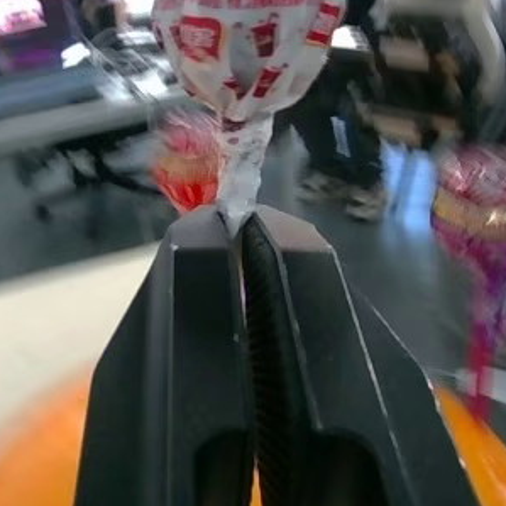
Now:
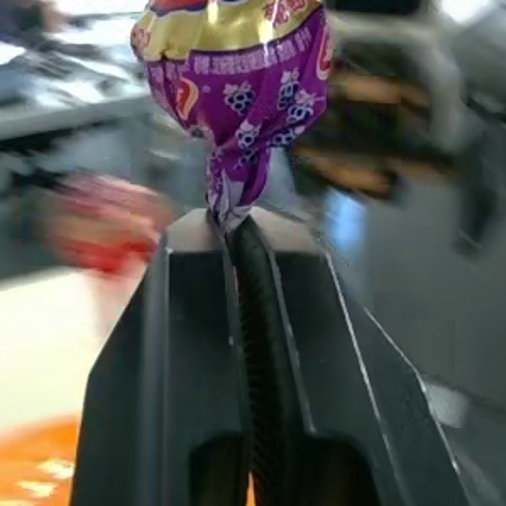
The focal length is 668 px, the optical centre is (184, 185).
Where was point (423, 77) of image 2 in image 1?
moved
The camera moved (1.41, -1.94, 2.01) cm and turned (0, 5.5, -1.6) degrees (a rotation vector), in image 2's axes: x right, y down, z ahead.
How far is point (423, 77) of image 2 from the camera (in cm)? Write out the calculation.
Match in image 1: it moved, so can't triangulate
Depth by eye ~ 26.2 cm
